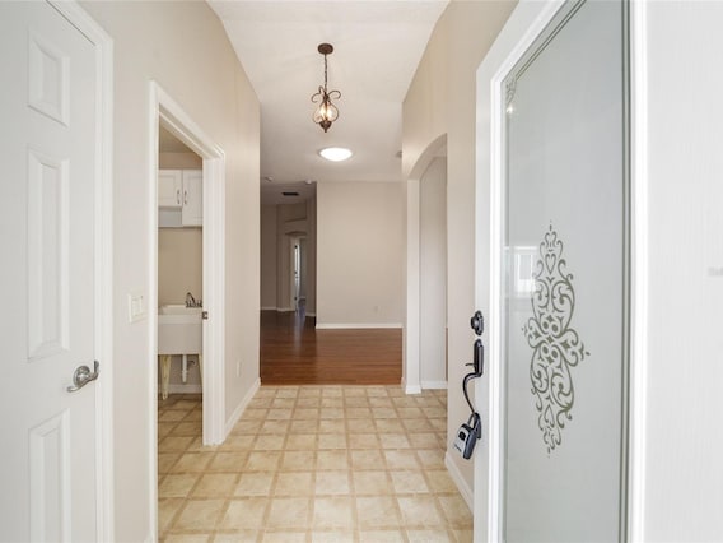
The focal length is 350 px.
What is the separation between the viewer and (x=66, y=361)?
3.47 feet

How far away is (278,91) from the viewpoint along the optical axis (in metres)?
3.40

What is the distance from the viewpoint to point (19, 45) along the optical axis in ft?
2.92

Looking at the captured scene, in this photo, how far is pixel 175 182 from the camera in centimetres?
328

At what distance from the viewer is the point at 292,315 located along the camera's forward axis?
9207 mm

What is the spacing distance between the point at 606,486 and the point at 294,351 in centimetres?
502

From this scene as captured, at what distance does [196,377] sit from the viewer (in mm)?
3576

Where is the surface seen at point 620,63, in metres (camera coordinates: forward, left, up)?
(0.70, -0.49, 0.40)

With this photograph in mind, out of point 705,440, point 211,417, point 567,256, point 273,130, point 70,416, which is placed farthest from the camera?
point 273,130

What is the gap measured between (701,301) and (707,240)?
0.09 m

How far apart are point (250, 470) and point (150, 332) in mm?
1216

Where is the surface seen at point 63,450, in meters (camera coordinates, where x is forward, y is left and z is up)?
(1.04, 0.92, -0.55)

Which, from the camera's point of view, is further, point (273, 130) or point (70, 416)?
point (273, 130)

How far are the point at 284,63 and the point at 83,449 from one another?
2.96 metres

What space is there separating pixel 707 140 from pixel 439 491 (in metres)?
2.12

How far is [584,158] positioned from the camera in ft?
2.66

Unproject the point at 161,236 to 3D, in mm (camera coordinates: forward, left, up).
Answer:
(3568, 2087, 364)

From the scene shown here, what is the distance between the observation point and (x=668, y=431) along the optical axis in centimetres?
58

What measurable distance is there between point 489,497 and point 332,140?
4.56 m

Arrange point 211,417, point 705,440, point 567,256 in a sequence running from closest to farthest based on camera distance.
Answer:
1. point 705,440
2. point 567,256
3. point 211,417

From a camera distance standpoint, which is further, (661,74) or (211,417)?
(211,417)

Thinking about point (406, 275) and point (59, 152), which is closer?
point (59, 152)

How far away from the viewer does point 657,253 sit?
602 mm
